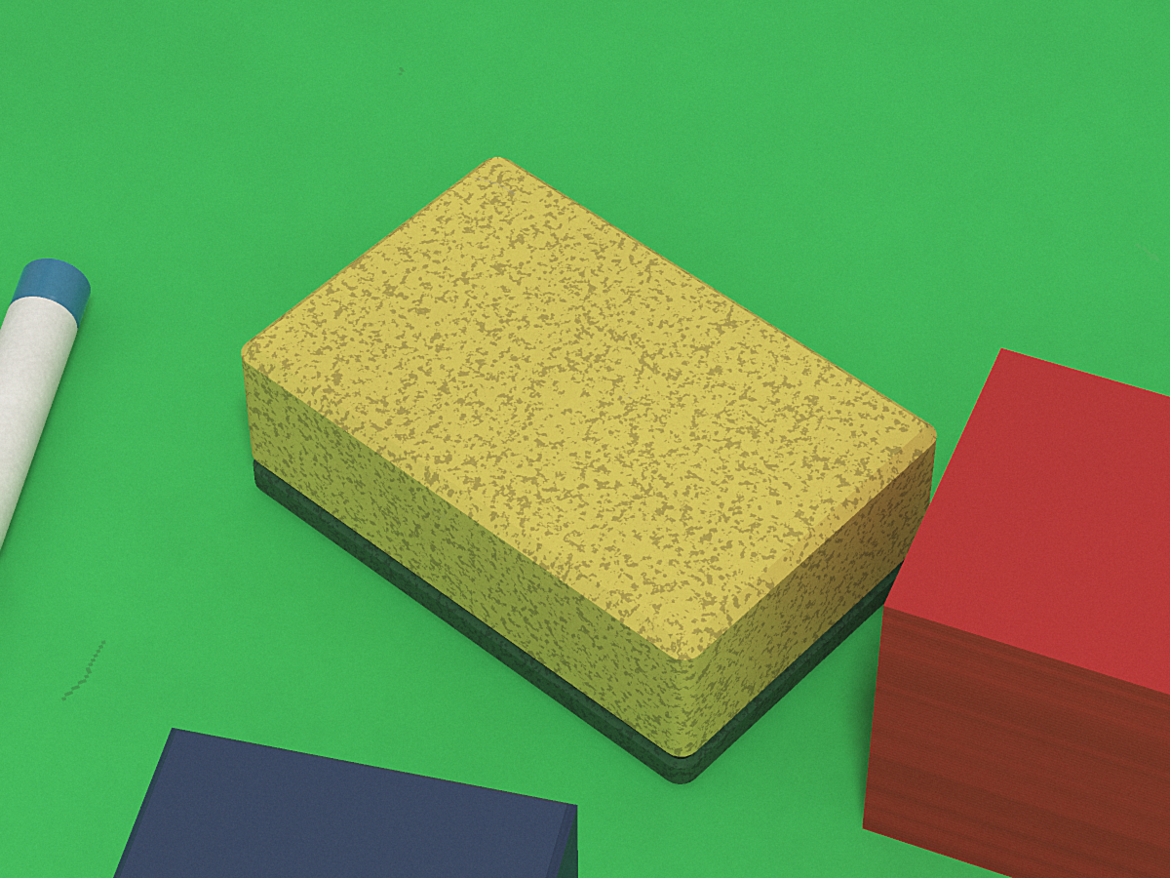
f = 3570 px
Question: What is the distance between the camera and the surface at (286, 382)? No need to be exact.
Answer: about 56 cm

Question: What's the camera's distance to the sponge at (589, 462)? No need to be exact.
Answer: about 54 cm

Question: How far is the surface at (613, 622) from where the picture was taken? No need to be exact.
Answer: about 53 cm

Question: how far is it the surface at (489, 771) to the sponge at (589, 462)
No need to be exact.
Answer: about 5 cm

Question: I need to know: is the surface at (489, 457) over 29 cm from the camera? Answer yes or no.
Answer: yes

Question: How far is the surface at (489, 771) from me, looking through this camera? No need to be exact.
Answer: about 55 cm

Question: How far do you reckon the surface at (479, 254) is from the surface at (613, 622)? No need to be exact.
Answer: about 8 cm

